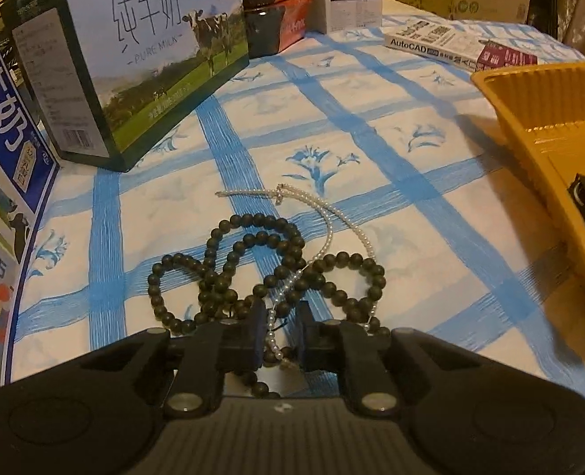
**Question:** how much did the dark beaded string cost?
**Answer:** can't tell, there's no price showing for it in the photo.

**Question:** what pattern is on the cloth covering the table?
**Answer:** blue crossing stripes with little blue flowers

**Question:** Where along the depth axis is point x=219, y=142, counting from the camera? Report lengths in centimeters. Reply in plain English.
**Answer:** Approximately 28.7 centimetres.

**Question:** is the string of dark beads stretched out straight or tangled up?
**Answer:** tangled up in loops

